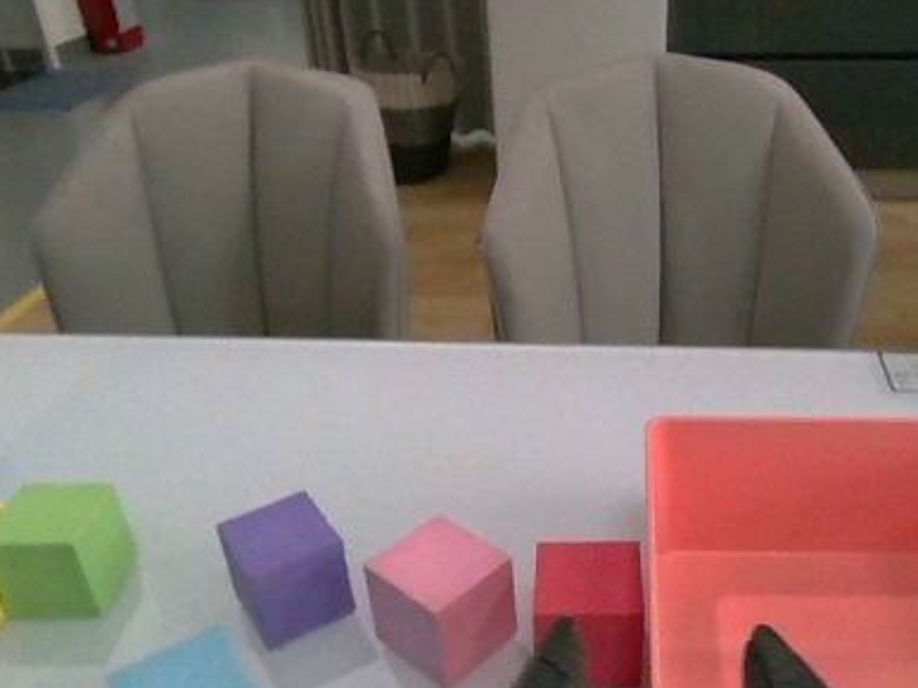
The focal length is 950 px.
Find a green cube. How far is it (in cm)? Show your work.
Location: (58, 549)
Edge pixels: (55, 485), (55, 615)
Apparent span = 615 - 485 = 130 px
Real span ≈ 8.3 cm
Depth = focal length × real span / apparent span = 950 × 8.3 / 130 = 60.7 cm
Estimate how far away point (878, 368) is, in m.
0.874
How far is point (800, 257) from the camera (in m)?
1.120
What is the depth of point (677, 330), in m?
1.188
